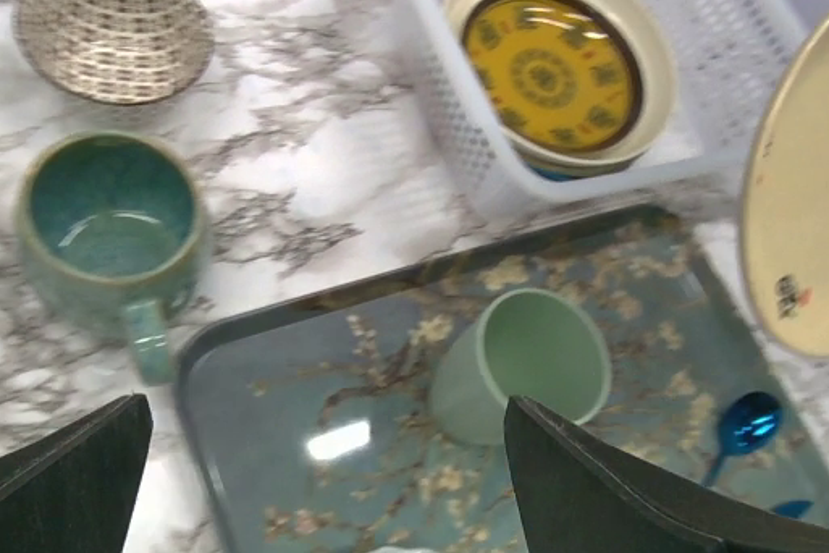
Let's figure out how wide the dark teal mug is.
Probably around 9.2 cm.
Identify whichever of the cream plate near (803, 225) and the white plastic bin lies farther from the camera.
Farther: the white plastic bin
